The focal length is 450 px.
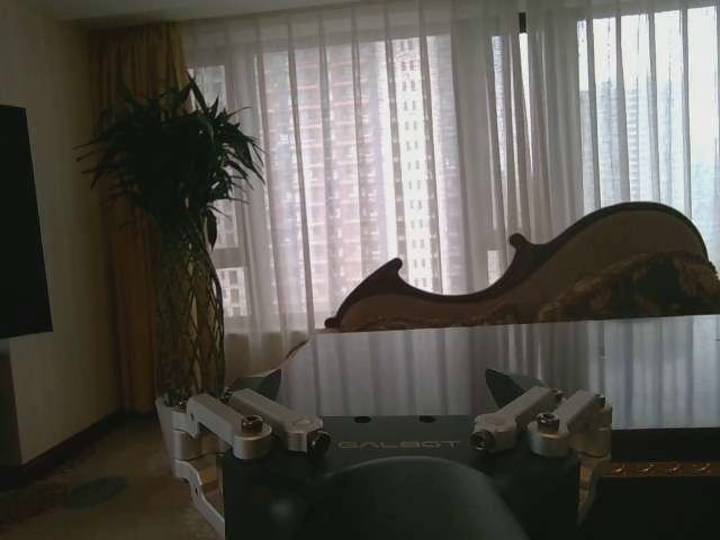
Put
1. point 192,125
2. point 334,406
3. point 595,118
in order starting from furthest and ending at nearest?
point 595,118
point 192,125
point 334,406

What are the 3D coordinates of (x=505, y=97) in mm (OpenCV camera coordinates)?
(829, -1022, 2533)

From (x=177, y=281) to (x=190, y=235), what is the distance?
0.210 meters

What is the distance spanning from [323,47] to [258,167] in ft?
2.595

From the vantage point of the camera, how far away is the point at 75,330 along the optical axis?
7.686ft

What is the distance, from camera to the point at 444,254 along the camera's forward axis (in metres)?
2.599

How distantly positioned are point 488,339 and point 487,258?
2.009m

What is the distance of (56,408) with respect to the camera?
2.198m

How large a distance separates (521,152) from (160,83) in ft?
6.886

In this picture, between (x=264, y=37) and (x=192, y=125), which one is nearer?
(x=192, y=125)

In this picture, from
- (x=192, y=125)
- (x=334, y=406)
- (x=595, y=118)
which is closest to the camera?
(x=334, y=406)

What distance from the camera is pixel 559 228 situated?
8.340 ft

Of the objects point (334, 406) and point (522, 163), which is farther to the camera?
point (522, 163)

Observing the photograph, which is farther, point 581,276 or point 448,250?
point 448,250

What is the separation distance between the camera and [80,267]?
2.397 metres

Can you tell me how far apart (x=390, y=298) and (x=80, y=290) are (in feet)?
5.585

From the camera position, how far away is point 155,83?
2.512 metres

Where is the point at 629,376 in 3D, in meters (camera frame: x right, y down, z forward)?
(0.280, 0.106, 0.459)

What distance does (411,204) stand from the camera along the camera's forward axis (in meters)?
2.594

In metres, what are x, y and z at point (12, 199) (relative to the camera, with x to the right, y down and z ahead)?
(-1.396, -0.302, 1.760)

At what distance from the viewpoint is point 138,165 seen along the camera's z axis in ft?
5.971

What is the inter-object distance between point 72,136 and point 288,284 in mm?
1415

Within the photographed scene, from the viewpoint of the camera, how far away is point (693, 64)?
8.037 ft
